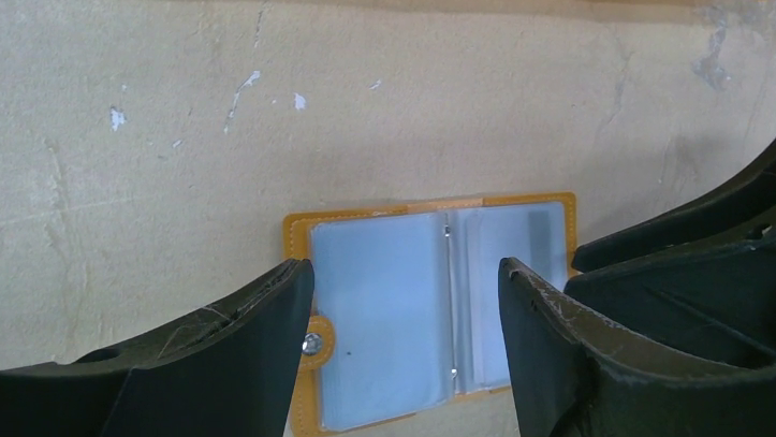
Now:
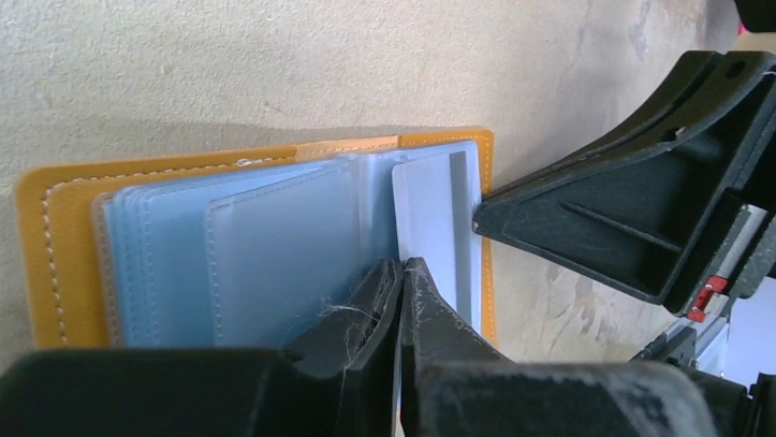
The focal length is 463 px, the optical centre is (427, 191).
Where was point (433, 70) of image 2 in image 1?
[449, 154]
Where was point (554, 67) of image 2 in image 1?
[586, 124]
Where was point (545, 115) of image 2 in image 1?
[581, 167]
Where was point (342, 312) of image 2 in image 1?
on the gripper
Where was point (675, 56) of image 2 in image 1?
out of view
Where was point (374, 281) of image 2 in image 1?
on the gripper
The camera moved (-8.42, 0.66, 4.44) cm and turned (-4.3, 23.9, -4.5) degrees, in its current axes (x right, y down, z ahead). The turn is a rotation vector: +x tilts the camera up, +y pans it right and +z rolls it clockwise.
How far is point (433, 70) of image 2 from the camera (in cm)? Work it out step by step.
Same point in image 1: (449, 154)
Lens distortion: small
Corrected for the turn = (449, 154) rotated by (4.3, -23.9, 4.5) degrees = (252, 108)
Disparity in x = 252 - 433 = -181 px
Pixels from centre = 252 - 427 = -175 px
Depth = (focal length * move right - pixels from centre * move ahead) / disparity = (463 * (-8.42) - (-175) * 4.44) / (-181) = (-3898.46 - (-777)) / (-181) = -3121.46 / (-181) = 17.2 cm
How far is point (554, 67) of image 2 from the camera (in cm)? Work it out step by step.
Same point in image 1: (586, 124)
Lens distortion: small
Corrected for the turn = (586, 124) rotated by (4.3, -23.9, 4.5) degrees = (394, 97)
Disparity in x = 394 - 554 = -160 px
Pixels from centre = 394 - 427 = -33 px
Depth = (focal length * move right - pixels from centre * move ahead) / disparity = (463 * (-8.42) - (-33) * 4.44) / (-160) = (-3898.46 - (-146.52)) / (-160) = -3751.94 / (-160) = 23.4 cm
